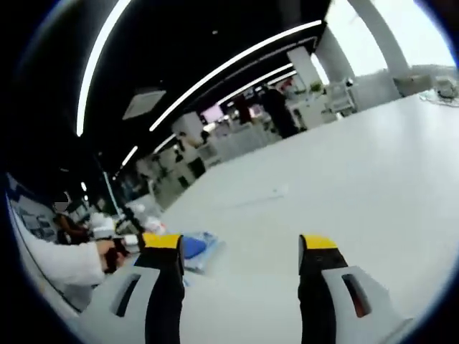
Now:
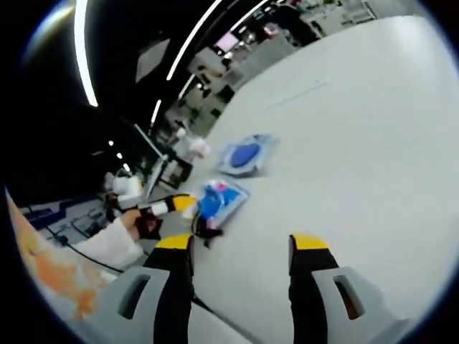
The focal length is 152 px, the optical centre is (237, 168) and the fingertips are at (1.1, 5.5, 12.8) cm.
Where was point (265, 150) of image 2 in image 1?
[210, 252]
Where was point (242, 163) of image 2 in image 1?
[189, 256]
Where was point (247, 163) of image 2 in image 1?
[192, 257]
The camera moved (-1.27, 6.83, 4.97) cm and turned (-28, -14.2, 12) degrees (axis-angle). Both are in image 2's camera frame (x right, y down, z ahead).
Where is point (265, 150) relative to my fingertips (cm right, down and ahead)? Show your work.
Same point in image 1: (210, 252)
Lens distortion: too large to triangulate
Depth by eye ≈ 33.0 cm
Right of the camera ≈ 6.3 cm
Down from the camera ≈ -4.0 cm
Offset = (right, down, depth) − fingertips = (6.3, -4.0, 33.0) − (1.1, 5.5, 12.8) = (5.2, -9.5, 20.2) cm
If I closed now, would that point be between the fingertips? no
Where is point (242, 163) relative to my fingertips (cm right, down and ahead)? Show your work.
Same point in image 1: (189, 256)
Lens distortion: too large to triangulate
Depth by eye ≈ 37.3 cm
Right of the camera = (x − centre x) × depth ÷ focal length = (242 − 237) × 37.3 ÷ 152 = 1.2 cm
Down from the camera = (y − centre y) × depth ÷ focal length = (163 − 168) × 37.3 ÷ 152 = -1.2 cm
Offset = (right, down, depth) − fingertips = (1.2, -1.2, 37.3) − (1.1, 5.5, 12.8) = (0.1, -6.7, 24.5) cm
If I closed now, would that point be between the fingertips? no
